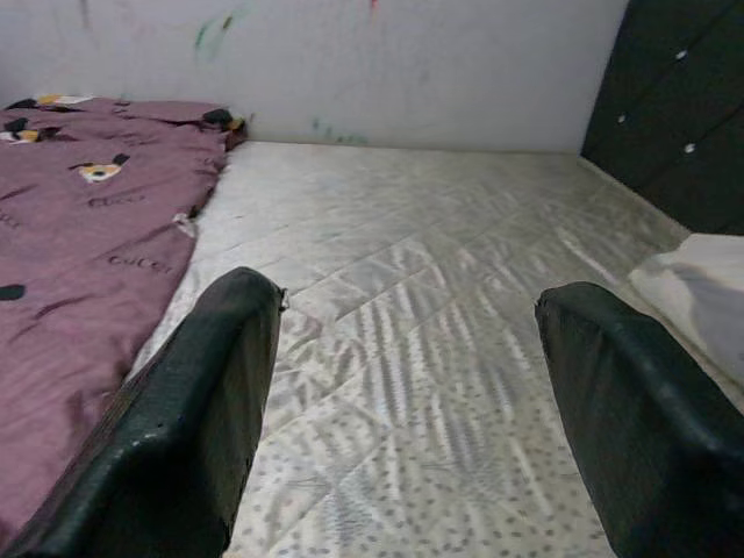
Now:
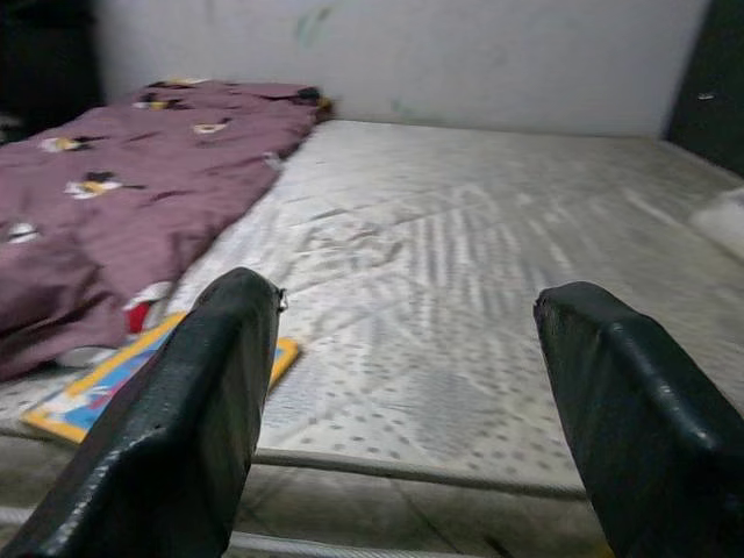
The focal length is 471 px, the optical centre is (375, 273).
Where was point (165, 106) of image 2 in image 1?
[39, 136]
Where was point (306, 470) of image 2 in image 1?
out of view
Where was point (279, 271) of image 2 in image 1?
hidden
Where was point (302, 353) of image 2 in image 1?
out of view
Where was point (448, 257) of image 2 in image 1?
[403, 368]
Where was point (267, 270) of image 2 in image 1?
hidden
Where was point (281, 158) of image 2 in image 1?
[195, 214]
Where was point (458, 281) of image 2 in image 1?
[419, 409]
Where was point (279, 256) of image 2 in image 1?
hidden
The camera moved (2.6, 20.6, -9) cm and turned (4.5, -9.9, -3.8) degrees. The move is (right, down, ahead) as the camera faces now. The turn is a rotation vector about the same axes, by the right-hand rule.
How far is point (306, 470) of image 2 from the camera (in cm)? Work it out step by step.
Same point in image 1: out of view, so can't triangulate
Depth by eye ≈ 37.4 cm
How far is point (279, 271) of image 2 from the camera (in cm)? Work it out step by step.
Same point in image 1: hidden, so can't triangulate
Depth by eye ≈ 63.9 cm
